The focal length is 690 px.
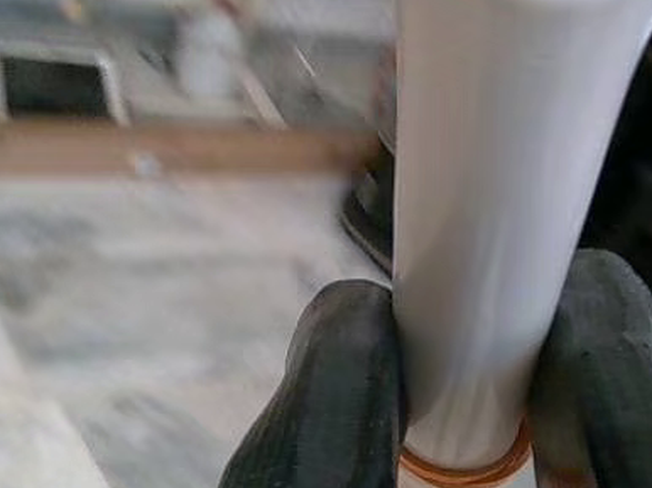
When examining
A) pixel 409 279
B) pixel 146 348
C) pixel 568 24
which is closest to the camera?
pixel 568 24

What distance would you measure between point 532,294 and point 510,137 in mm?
22

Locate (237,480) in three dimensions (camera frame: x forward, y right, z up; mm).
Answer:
(66, -8, -23)

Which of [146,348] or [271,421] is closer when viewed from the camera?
[271,421]

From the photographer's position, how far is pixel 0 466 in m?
0.900

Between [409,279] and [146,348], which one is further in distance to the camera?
[146,348]

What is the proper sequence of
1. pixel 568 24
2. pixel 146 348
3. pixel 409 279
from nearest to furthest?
pixel 568 24, pixel 409 279, pixel 146 348

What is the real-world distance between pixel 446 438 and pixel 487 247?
0.036 meters

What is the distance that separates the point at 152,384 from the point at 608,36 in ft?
3.373

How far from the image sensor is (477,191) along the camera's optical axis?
6.7 cm

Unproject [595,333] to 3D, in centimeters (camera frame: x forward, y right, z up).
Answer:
(7.7, 3.2, -1.1)

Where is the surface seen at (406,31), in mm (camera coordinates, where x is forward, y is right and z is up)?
(63, 7, 20)

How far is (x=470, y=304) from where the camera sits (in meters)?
0.076

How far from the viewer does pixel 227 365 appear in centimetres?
107.9

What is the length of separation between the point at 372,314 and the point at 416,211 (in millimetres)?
19

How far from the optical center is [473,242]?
7.0 centimetres

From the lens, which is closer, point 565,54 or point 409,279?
point 565,54

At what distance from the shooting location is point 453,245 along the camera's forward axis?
72mm

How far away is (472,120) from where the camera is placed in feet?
0.207

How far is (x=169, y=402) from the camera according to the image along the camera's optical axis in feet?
3.309

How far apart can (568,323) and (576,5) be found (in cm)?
4.0

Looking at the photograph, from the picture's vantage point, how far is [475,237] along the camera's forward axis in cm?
7.0

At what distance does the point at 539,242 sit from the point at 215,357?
3.439 ft
